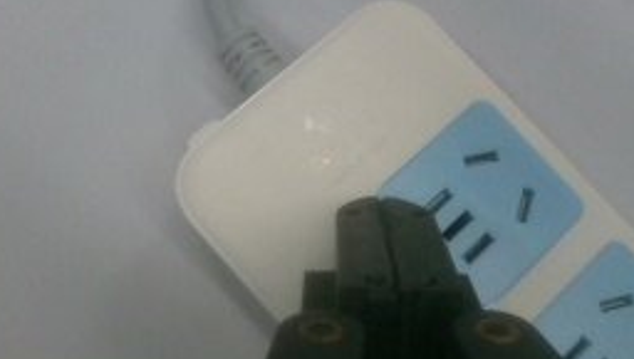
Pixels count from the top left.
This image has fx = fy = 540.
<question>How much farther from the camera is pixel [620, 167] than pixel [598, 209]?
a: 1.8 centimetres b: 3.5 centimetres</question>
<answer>b</answer>
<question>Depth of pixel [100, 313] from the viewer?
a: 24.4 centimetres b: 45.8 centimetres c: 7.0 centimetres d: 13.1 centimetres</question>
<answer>d</answer>
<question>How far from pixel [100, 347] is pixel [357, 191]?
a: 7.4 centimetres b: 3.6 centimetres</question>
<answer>a</answer>
